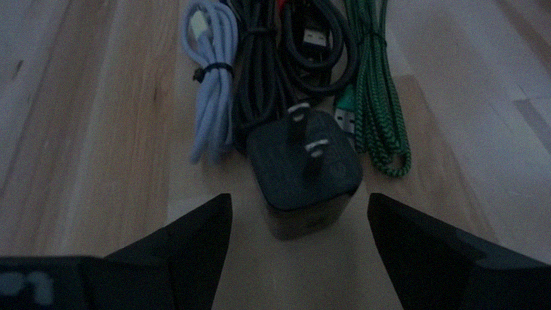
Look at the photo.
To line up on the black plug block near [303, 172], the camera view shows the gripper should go up.
